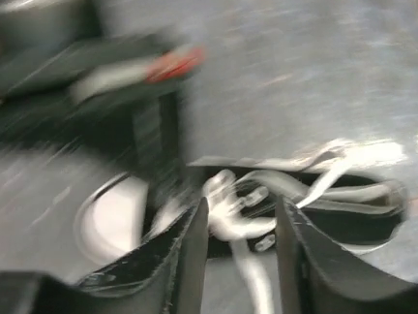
> from the fingertips, is the shoe located at (356, 205) under 10 in away
Yes
